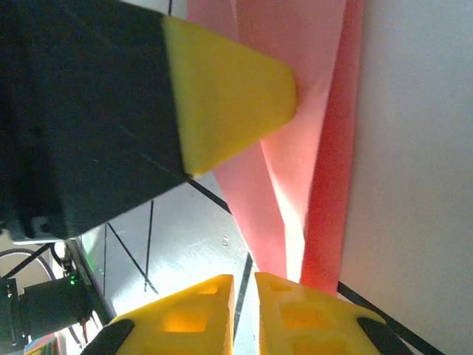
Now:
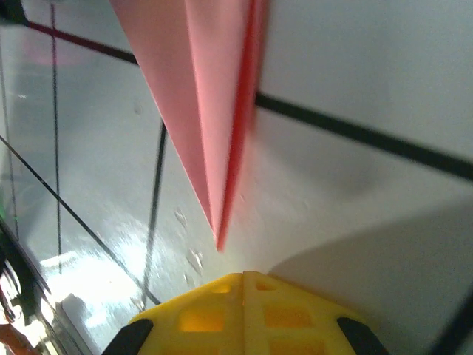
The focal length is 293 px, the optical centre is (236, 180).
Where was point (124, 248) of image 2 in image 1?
hidden
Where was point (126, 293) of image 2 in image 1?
out of view
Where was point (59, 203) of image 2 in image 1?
[146, 283]
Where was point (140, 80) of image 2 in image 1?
[229, 223]
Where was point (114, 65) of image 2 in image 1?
[207, 202]
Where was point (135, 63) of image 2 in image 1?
[226, 210]
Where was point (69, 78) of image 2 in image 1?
[166, 194]
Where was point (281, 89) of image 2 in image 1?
[349, 281]
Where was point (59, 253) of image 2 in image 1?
hidden
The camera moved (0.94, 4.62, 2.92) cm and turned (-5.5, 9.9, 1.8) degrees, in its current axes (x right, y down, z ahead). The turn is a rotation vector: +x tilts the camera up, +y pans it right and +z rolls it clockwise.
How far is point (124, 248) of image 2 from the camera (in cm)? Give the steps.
In image 1: hidden, so can't triangulate
Depth ≈ 14.4 cm
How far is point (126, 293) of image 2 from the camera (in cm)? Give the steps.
In image 1: out of view, so can't triangulate
Depth ≈ 15.1 cm
